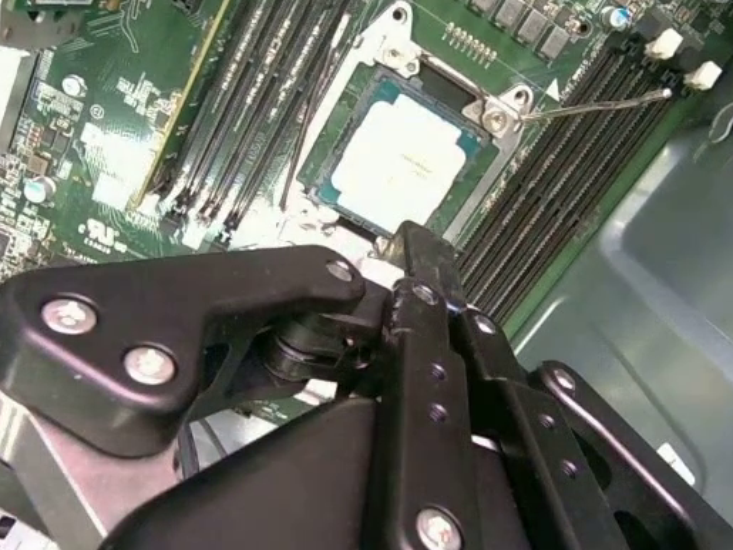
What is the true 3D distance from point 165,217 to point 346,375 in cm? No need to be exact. Roughly 14 centimeters.
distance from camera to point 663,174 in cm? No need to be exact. 23 centimeters.
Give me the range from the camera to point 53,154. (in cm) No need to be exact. The camera is 23 centimeters from point 53,154.
